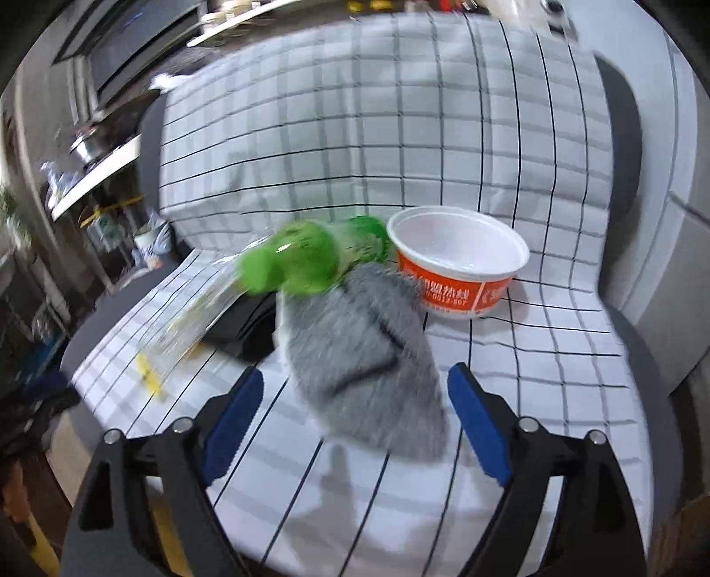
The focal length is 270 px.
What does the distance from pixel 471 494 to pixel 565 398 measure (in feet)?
0.379

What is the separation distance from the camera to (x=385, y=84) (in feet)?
0.762

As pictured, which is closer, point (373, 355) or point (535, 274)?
point (373, 355)

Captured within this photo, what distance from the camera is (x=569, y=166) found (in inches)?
8.38

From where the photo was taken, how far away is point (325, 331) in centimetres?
17.1

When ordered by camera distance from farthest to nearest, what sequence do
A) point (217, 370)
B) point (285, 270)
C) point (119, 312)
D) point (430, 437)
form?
1. point (119, 312)
2. point (217, 370)
3. point (285, 270)
4. point (430, 437)

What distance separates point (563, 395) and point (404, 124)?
310 mm

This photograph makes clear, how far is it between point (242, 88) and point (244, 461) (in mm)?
414

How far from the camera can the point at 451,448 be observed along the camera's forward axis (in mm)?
159

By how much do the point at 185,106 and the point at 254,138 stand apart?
185mm

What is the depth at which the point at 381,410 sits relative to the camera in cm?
15.0

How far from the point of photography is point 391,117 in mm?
253

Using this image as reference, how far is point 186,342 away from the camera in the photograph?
240mm

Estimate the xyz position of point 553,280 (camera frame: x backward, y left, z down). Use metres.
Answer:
(-0.282, -0.253, -0.024)

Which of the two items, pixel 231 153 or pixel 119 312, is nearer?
pixel 231 153

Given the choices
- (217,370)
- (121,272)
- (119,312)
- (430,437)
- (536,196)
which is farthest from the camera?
(121,272)

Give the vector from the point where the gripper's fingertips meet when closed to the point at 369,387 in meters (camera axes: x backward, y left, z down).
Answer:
(-0.025, -0.008, 0.015)

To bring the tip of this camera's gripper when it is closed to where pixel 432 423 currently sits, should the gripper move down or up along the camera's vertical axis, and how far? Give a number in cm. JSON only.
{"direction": "down", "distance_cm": 3.8}

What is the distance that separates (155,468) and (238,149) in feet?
1.183

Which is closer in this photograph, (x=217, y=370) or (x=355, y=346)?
(x=355, y=346)

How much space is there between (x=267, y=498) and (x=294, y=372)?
90 mm

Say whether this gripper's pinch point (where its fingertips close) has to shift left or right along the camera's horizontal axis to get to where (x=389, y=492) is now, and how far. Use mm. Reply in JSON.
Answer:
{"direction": "right", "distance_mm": 21}

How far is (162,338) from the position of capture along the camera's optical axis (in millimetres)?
266

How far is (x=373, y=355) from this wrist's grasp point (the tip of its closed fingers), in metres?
0.031

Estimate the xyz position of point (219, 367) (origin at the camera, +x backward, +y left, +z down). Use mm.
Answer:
(-227, 125, 63)

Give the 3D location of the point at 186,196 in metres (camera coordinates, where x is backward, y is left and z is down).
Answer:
(-0.350, 0.265, -0.161)

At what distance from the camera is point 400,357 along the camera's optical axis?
16.0cm
